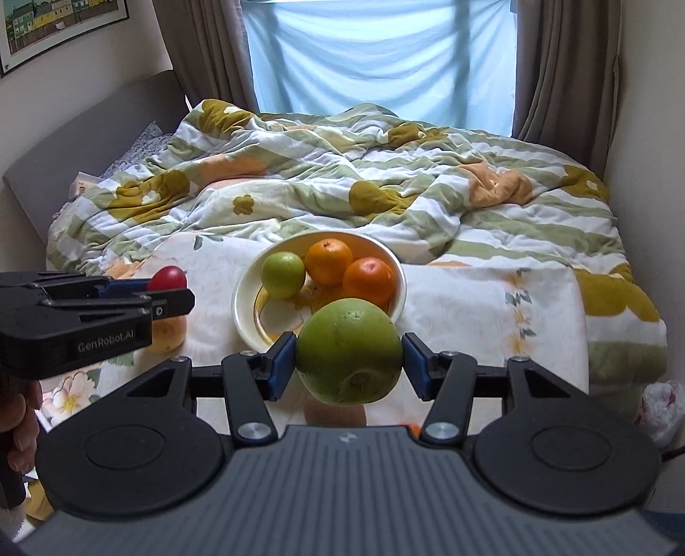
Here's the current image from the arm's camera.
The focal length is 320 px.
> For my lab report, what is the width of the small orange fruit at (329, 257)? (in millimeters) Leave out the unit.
51
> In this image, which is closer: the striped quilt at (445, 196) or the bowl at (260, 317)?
bowl
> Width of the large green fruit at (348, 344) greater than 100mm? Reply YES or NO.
NO
